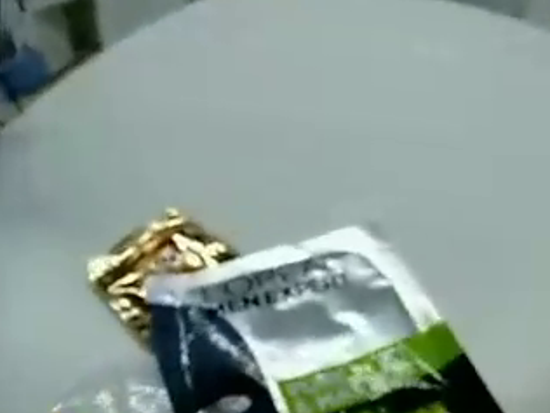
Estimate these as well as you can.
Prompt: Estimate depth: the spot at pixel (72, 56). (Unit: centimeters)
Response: About 286.2cm

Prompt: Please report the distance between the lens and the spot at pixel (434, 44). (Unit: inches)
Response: About 17.0in

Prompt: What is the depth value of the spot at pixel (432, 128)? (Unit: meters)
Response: About 0.257m

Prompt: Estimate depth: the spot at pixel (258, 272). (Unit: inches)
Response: About 6.5in

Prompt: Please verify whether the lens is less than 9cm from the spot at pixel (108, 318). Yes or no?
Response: No

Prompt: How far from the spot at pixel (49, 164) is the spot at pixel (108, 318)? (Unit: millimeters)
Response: About 179mm

